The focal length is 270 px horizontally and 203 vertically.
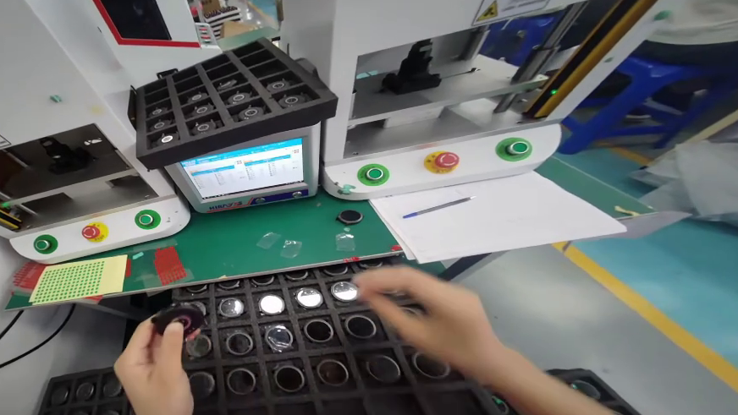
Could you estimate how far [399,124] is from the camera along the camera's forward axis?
0.668m

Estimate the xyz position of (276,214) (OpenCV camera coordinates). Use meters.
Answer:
(-0.185, 0.018, 0.590)

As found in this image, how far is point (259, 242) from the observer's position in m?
0.514

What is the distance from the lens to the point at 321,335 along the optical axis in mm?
443

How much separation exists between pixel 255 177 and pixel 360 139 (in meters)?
0.256

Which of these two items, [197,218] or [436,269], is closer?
[197,218]

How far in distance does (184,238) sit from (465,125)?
64.2cm

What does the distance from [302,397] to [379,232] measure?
37.6 centimetres

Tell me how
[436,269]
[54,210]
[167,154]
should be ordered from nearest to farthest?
[167,154] < [54,210] < [436,269]

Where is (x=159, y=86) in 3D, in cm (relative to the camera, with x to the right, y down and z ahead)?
(-40.5, -35.1, 46.8)

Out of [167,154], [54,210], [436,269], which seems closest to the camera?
[167,154]

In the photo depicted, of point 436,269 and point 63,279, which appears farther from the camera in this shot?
point 436,269

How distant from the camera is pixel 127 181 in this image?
480mm

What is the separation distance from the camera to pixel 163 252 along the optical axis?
456 millimetres

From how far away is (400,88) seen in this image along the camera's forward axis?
631 mm

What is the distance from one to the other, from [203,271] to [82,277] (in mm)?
286

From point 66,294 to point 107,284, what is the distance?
0.316 feet

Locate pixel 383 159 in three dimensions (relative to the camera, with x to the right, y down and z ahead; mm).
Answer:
(22, -124, 617)

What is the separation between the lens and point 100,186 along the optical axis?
0.450 metres

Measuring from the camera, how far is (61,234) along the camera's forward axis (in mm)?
369

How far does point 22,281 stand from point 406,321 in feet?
2.485

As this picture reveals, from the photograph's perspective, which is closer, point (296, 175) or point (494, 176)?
point (296, 175)

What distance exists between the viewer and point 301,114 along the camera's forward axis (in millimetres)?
407
